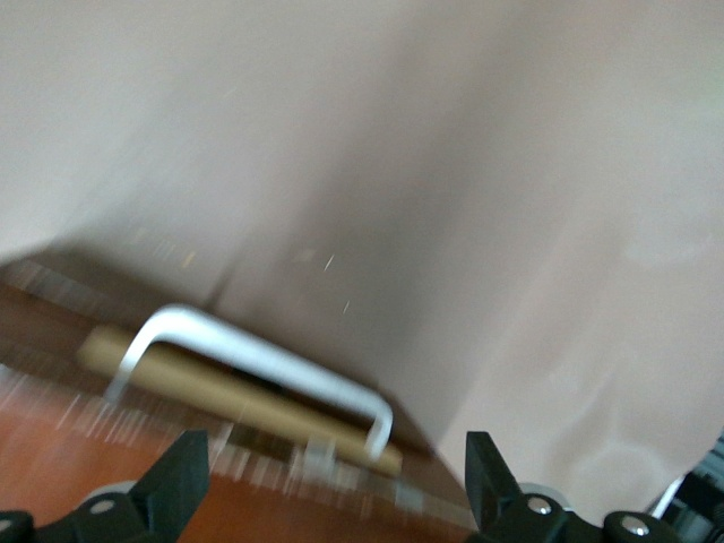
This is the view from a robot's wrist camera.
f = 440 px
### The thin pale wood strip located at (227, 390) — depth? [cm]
The depth is 24.2 cm.

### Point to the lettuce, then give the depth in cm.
I can't see the lettuce here.

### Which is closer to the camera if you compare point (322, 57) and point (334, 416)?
Point (334, 416) is closer to the camera.

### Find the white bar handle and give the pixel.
(266, 360)

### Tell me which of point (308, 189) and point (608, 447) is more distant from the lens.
Point (608, 447) is more distant.

